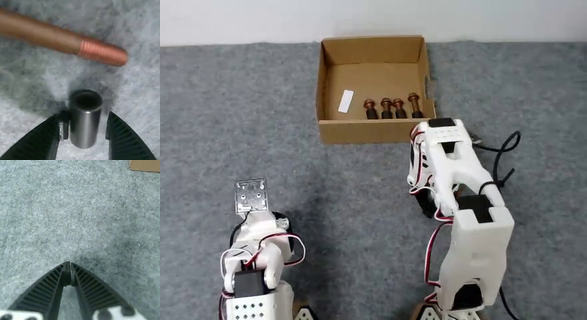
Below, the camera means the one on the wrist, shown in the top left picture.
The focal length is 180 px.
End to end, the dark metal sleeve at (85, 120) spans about 1.4 inches.
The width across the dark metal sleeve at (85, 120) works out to 0.7 inches.
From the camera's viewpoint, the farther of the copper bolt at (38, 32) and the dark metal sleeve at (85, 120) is the dark metal sleeve.
